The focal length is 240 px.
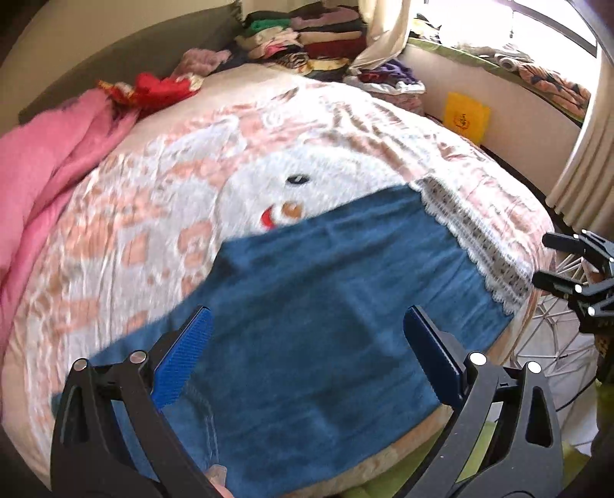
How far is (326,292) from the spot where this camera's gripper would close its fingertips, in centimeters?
7.3

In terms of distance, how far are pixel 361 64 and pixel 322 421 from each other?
1.78 meters

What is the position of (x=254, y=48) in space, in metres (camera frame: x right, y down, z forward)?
(-0.362, -1.375, 1.200)

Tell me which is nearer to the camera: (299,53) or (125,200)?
(125,200)

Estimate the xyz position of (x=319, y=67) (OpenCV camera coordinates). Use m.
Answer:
(0.088, -1.229, 1.306)

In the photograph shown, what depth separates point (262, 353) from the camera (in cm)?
17.4

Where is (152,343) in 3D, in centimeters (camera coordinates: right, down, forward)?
(-13.7, 8.8, 16.6)

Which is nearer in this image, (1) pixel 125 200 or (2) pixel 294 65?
(1) pixel 125 200

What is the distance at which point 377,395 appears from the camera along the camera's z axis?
6.09 inches

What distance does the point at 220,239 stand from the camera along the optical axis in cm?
25.4

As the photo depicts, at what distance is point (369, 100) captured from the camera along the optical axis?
1.792 ft

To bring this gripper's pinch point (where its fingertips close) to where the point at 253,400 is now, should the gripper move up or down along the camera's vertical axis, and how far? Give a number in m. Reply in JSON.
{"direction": "down", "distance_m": 0.088}

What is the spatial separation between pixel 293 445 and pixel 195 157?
1.448 feet

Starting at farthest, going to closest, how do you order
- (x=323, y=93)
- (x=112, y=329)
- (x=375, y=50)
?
(x=375, y=50) > (x=323, y=93) > (x=112, y=329)

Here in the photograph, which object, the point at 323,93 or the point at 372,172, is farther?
the point at 323,93

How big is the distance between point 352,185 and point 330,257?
125 mm

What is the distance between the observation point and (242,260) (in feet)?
0.69

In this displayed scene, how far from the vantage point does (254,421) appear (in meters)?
0.14

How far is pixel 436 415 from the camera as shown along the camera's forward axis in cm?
15.5

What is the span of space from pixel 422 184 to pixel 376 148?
127 mm

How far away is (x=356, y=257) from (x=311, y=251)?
4.3cm

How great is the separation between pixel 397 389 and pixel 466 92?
1.73m

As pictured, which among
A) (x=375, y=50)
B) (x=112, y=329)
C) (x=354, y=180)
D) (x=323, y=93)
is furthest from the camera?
(x=375, y=50)

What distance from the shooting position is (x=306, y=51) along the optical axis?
1254 mm

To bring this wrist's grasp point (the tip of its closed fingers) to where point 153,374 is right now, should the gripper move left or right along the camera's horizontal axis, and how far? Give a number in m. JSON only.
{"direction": "left", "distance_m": 0.050}

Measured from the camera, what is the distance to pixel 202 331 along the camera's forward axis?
9.6 centimetres

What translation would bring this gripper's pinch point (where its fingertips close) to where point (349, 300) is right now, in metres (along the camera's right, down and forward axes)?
(0.037, 0.013, 0.066)
